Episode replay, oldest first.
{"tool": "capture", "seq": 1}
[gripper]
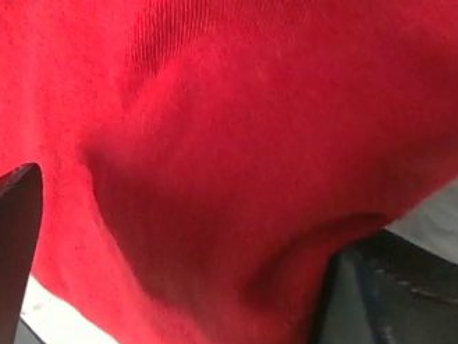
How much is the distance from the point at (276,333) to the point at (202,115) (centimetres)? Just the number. 4.8
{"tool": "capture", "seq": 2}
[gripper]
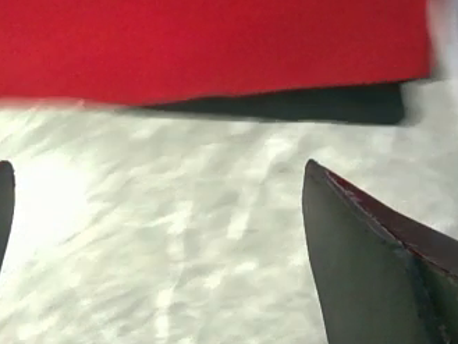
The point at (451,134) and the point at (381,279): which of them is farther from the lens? point at (451,134)
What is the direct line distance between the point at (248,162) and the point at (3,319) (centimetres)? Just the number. 22.1
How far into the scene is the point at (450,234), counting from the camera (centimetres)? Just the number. 45.3
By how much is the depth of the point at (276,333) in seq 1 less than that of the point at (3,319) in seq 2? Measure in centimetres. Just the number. 29.6
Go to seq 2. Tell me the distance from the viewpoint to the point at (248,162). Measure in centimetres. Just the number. 40.5
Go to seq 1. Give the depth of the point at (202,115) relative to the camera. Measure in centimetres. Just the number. 11.8
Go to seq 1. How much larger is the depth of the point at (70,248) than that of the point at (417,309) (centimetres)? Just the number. 10.9
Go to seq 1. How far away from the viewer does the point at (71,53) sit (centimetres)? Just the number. 14.0
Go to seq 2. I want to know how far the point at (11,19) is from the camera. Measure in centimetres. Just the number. 26.8
